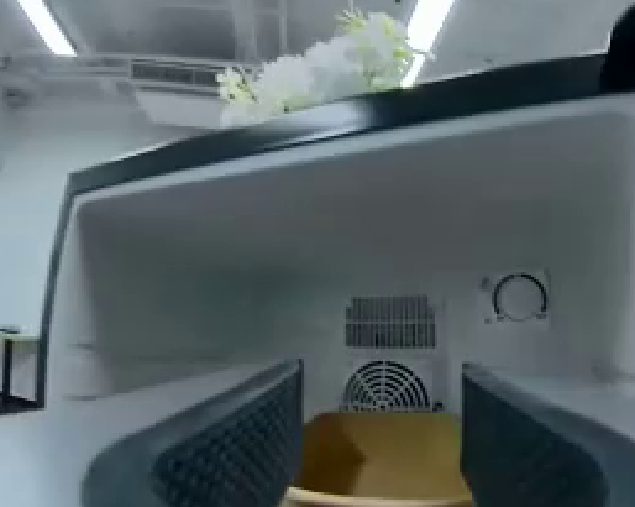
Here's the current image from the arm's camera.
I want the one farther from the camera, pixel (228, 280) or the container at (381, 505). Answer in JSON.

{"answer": "pixel (228, 280)"}

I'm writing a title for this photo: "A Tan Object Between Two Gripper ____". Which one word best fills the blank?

Fingers

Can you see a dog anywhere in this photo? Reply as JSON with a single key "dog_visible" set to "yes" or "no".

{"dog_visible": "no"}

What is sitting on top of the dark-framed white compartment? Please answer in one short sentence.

White flowers are sitting on top of the compartment.

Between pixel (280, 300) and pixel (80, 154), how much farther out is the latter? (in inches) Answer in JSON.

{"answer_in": 122.9}

